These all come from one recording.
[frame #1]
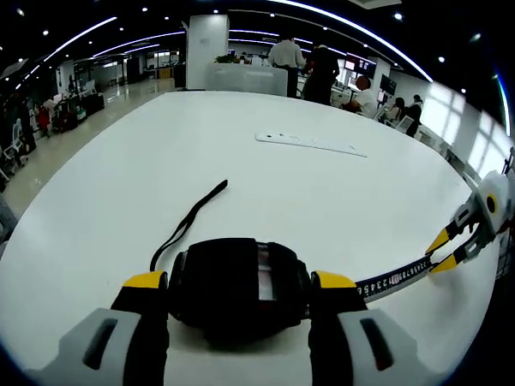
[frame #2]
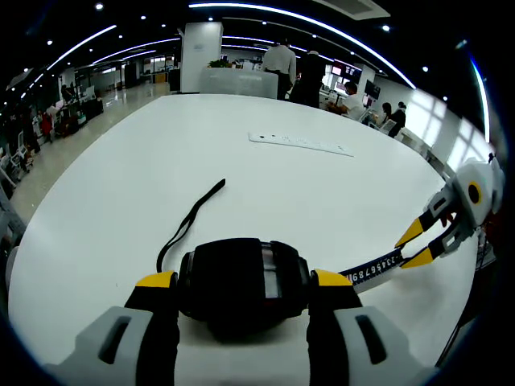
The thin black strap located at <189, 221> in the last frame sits 18.2 cm from the camera.
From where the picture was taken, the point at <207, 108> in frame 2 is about 53.1 cm away.
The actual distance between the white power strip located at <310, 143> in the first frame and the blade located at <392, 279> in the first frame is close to 33.3 cm.
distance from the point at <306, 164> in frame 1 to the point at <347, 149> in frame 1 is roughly 18.7 cm
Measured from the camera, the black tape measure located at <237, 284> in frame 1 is 6.9 cm away.
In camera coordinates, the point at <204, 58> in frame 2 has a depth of 380.8 cm.
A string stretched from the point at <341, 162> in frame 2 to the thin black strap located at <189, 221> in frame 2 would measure 35.2 cm.
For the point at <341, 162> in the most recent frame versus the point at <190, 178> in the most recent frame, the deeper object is the point at <341, 162> in the most recent frame.
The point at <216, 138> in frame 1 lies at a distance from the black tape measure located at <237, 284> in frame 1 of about 33.4 cm.
